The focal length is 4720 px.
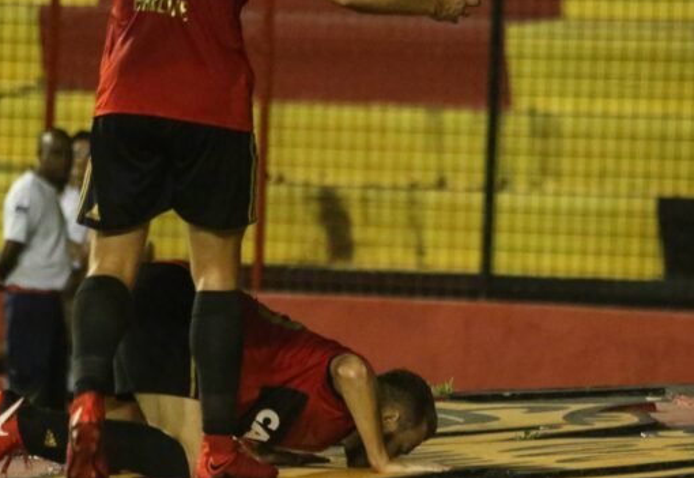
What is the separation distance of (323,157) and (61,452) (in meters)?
15.0

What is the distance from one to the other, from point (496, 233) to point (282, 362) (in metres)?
12.2

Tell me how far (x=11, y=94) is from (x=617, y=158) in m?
4.57

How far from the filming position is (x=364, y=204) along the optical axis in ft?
94.6

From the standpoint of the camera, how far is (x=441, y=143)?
29.5 m

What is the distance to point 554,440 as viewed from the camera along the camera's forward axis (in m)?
17.5

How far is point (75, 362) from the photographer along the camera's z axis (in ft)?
46.0

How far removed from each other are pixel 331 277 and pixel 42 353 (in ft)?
8.55

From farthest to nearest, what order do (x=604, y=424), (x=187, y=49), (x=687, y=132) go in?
(x=687, y=132) > (x=604, y=424) > (x=187, y=49)

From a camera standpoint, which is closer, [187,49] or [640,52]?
[187,49]

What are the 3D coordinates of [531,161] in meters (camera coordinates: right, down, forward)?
(1.13, -0.47, 28.88)

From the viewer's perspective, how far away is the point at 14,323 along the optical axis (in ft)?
86.8

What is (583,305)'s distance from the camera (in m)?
26.9

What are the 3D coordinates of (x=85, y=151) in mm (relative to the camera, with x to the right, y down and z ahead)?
(-1501, -499, 27067)

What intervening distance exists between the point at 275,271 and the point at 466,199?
1.25 meters

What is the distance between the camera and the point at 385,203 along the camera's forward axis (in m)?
28.9

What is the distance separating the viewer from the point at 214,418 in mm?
14351

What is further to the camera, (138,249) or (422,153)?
(422,153)

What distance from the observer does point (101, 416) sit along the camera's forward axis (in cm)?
1364

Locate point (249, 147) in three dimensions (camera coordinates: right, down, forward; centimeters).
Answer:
(-30, -28, 1435)

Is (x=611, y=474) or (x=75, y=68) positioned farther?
(x=75, y=68)

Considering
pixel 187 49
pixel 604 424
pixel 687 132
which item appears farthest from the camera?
pixel 687 132

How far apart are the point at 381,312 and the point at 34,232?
216 centimetres
